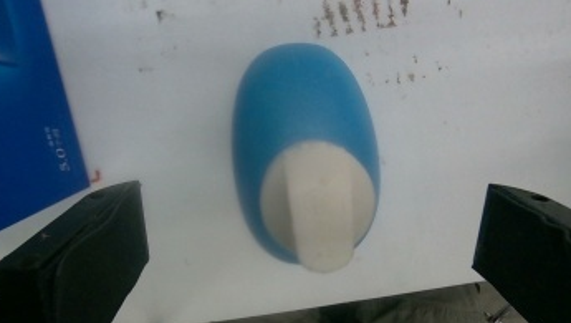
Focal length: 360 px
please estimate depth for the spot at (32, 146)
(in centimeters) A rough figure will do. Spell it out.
Twenty-two centimetres
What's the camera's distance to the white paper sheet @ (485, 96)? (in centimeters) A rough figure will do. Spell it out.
Twenty-nine centimetres
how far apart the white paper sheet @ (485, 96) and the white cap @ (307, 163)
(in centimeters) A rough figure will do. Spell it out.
Twenty-five centimetres
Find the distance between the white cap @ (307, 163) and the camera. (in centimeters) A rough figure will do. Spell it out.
Ten centimetres
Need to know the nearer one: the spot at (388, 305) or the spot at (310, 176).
The spot at (310, 176)
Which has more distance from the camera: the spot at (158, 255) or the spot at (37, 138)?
The spot at (158, 255)
